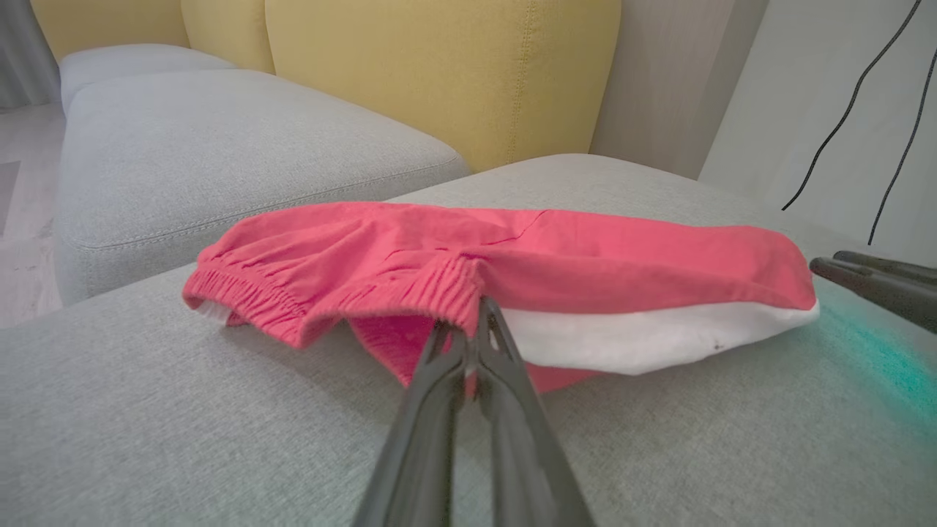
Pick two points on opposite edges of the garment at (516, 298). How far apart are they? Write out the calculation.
Real size ~ 34.6 cm
Edges: (185, 285), (817, 311)
Size in pixels = sqrt((817 - 185)**2 + (311 - 285)**2) = 633 px
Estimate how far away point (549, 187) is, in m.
0.41
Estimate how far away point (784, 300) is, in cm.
19.0
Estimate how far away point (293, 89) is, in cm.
88.1
